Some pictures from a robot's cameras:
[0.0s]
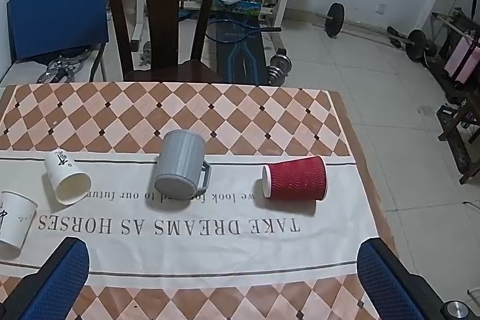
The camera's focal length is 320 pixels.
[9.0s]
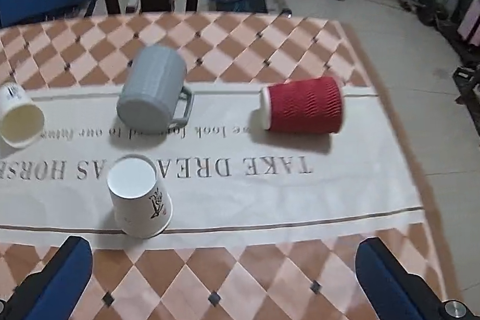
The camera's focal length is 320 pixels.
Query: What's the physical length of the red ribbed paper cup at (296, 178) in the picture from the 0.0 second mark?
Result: It measures roughly 11.5 cm.
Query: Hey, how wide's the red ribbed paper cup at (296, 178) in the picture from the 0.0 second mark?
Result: Something like 7.5 cm.
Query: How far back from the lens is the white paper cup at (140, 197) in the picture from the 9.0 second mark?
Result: Roughly 29.4 cm.
